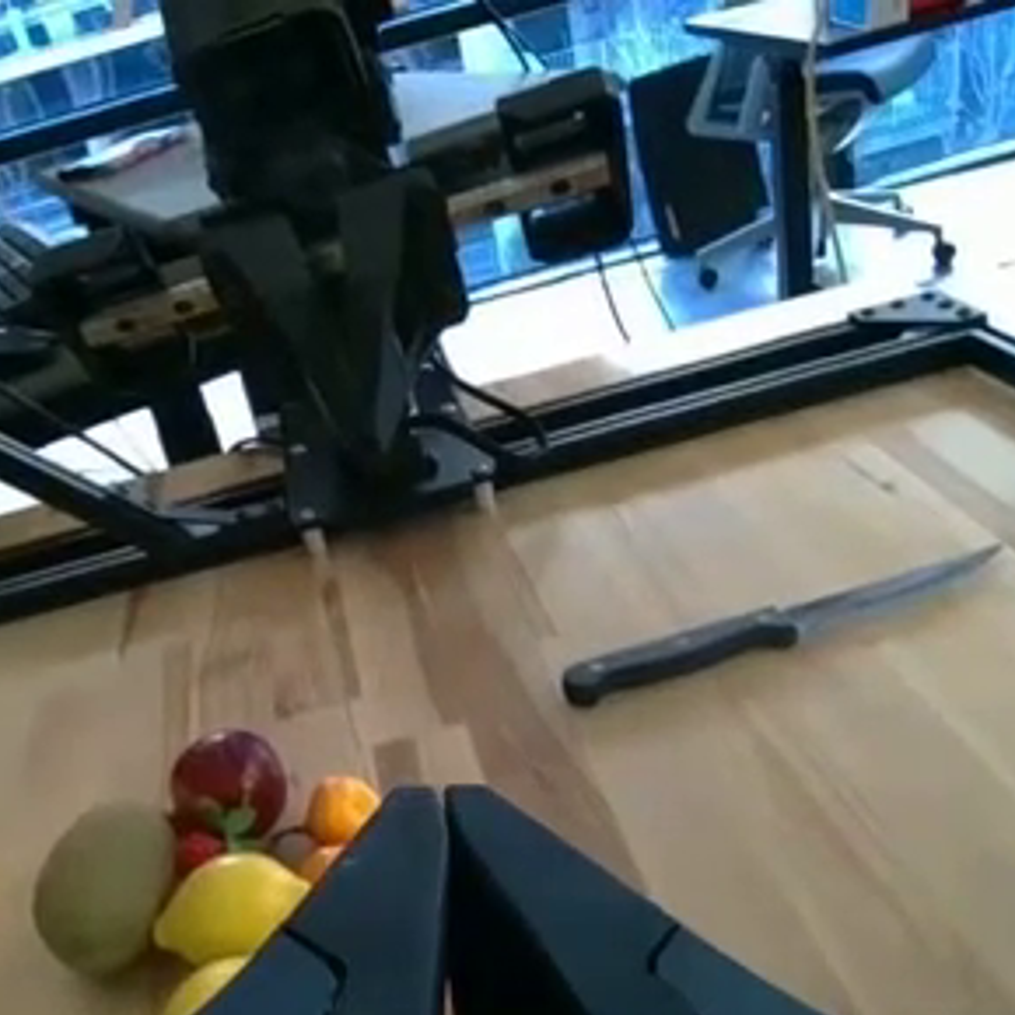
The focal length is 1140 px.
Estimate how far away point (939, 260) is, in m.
2.980
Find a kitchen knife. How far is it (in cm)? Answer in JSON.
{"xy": [785, 628], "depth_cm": 49.9}
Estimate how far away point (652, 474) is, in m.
0.669
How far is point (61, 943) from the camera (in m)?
0.413
